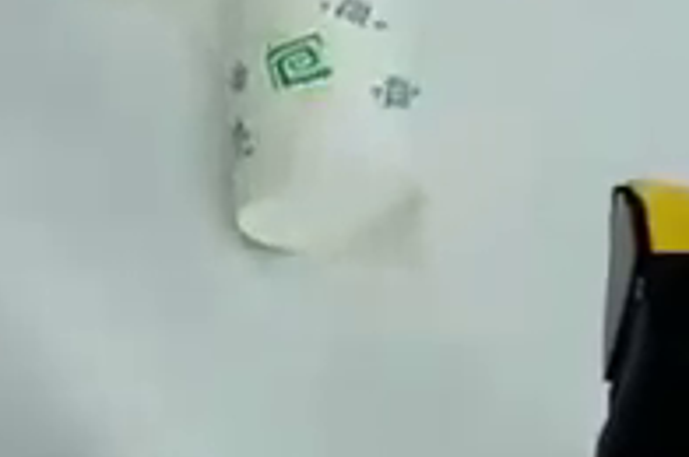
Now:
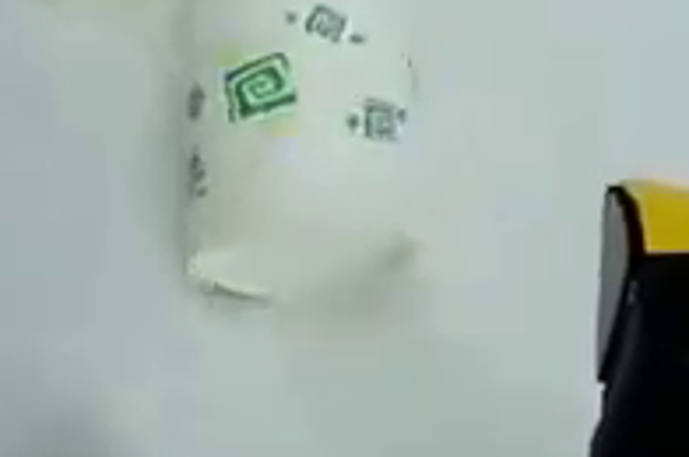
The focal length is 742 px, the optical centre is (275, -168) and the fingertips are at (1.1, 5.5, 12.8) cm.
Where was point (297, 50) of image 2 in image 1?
[330, 32]
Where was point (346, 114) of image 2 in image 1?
[371, 86]
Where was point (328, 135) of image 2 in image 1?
[356, 104]
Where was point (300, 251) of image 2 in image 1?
[330, 204]
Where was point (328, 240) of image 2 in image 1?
[355, 195]
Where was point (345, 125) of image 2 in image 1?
[371, 96]
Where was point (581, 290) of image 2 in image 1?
[591, 287]
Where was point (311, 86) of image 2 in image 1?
[342, 62]
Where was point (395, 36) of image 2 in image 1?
[411, 24]
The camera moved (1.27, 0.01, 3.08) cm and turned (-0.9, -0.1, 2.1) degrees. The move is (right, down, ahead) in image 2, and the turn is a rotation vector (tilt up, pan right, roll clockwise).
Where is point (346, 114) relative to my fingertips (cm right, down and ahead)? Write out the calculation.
Same point in image 1: (371, 86)
Lens distortion: noticeable, but triangulation still works here
Without the rotation = (371, 86) rotated by (0.9, 0.1, -2.1) degrees = (381, 69)
Shift in y = 69 - 114 = -45 px
Pixels from centre = 69 - (-168) = 237 px
Depth = (focal length × move down - pixels from centre × move ahead) / shift = (742 × 0.01 - 237 × 3.08) / (-45) = (7.42 - 729.96) / (-45) = -722.54 / (-45) = 16.1 cm
Right of the camera ≈ 1.6 cm
Down from the camera ≈ 6.4 cm
Offset = (right, down, depth) - fingertips = (1.6, 6.4, 16.1) - (1.1, 5.5, 12.8) = (0.5, 0.9, 3.3) cm
Between the fingers? no
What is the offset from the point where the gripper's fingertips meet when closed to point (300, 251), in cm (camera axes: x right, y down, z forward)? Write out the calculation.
Same point in image 1: (330, 204)
Lens distortion: too large to triangulate
Depth by eye ≈ 15.1 cm
Right of the camera ≈ 0.6 cm
Down from the camera ≈ 9.6 cm
Offset = (right, down, depth) - fingertips = (0.6, 9.6, 15.1) - (1.1, 5.5, 12.8) = (-0.5, 4.1, 2.3) cm
Between the fingers? no
